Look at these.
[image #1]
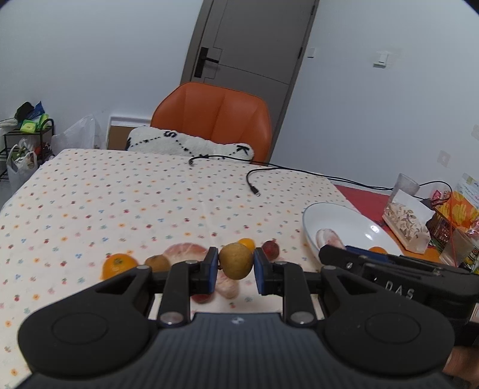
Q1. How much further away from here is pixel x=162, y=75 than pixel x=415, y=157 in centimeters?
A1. 64.0 centimeters

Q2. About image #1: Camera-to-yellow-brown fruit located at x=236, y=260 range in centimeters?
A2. 14.1 centimeters

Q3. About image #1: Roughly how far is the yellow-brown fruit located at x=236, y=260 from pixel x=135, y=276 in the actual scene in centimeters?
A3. 7.1 centimeters

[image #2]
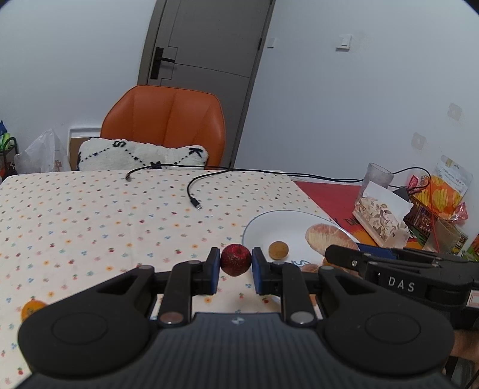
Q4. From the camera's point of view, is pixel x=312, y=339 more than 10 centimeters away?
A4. no

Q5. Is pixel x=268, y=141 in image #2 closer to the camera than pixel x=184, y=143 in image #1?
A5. no

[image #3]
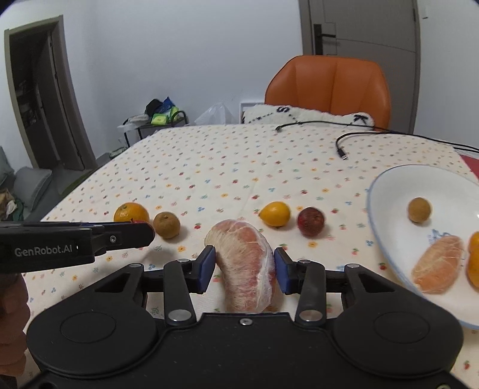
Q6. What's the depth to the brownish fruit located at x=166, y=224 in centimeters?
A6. 20.2 centimeters

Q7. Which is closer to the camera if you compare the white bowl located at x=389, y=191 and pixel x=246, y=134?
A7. the white bowl located at x=389, y=191

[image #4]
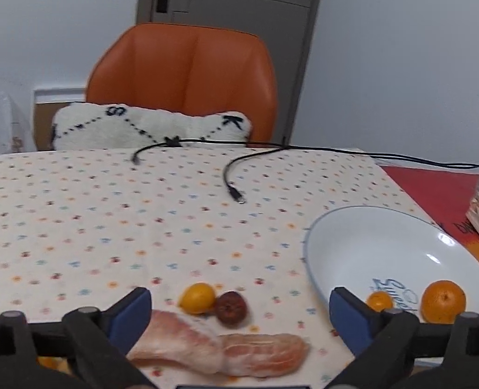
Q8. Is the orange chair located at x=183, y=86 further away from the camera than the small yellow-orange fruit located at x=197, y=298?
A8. yes

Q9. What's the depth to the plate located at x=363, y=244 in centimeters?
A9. 34.6 centimeters

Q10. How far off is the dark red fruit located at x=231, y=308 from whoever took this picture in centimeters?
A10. 24.5 centimeters

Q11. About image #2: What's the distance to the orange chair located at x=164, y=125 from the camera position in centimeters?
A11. 80.0 centimeters

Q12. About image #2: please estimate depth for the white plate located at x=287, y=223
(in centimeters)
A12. 34.6 centimeters

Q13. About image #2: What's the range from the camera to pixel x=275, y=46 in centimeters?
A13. 134.2 centimeters

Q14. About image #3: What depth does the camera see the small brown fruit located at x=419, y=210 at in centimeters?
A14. 16.8 centimeters

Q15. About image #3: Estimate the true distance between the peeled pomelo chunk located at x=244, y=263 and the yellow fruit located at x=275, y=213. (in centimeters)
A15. 9.1 centimeters

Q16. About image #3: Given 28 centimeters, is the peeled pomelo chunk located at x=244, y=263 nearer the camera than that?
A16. yes

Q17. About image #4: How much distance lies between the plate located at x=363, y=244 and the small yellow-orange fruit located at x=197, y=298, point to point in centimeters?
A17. 18.9 centimeters

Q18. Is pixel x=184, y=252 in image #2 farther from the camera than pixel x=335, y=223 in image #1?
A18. no

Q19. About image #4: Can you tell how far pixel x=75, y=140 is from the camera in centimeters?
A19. 72.4 centimeters

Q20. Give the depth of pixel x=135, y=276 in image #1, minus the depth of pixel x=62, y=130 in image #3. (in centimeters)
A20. -194.2 centimeters

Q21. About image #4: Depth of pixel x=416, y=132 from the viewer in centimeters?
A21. 106.6 centimeters

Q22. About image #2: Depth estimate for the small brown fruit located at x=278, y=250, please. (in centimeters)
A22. 28.6 centimeters

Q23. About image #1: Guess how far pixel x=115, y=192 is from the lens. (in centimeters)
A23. 31.8 centimeters

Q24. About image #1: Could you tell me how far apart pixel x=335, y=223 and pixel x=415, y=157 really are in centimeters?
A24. 72.9 centimeters

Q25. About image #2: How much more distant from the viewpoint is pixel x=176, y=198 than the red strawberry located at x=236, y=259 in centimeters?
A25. 24.7 centimeters

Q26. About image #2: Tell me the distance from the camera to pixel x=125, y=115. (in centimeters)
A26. 71.7 centimeters

